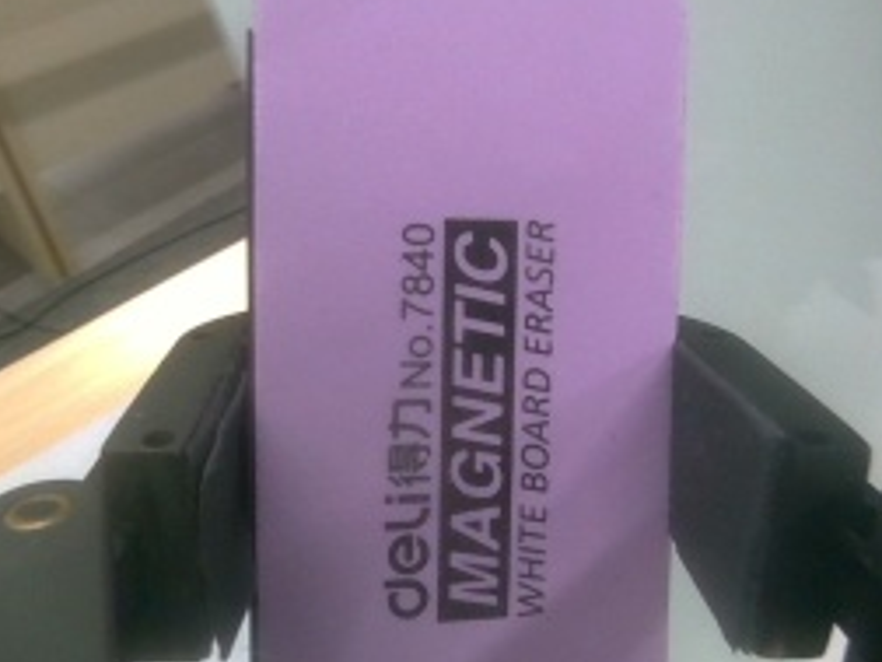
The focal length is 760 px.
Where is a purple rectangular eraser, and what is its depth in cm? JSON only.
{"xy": [474, 54], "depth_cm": 7.9}
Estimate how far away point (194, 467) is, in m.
0.07
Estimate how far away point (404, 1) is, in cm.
7.9
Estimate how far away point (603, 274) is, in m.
0.08
